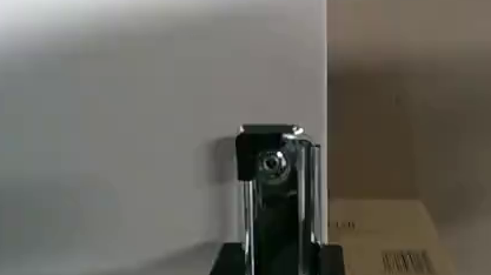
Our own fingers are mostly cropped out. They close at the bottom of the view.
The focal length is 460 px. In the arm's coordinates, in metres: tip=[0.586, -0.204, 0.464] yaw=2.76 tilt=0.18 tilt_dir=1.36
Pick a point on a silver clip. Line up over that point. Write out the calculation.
Silver clip: at (273, 221)
Where the gripper would land: (283, 268)
Offset right in the picture ≈ -0.002 m
Offset up in the picture ≈ 0.021 m
Picture right, in the arm's axes = (cos(yaw), sin(yaw)) = (cos(2.76), sin(2.76)) = (-0.928, 0.372)
Picture up, in the arm's axes = (-sin(yaw), cos(yaw)) = (-0.372, -0.928)
Move = offset right × picture right + offset up × picture up = -0.002 × (-0.928, 0.372) + 0.021 × (-0.372, -0.928) = (-0.006, -0.020) m
Target = tip + move = (0.586, -0.204) + (-0.006, -0.020) = (0.580, -0.224) m
Length of the move = √((-0.006)² + (-0.020)²) = 0.021 m
Lined up already (within 0.02 m)? 0.021 ≥ 0.02, so no
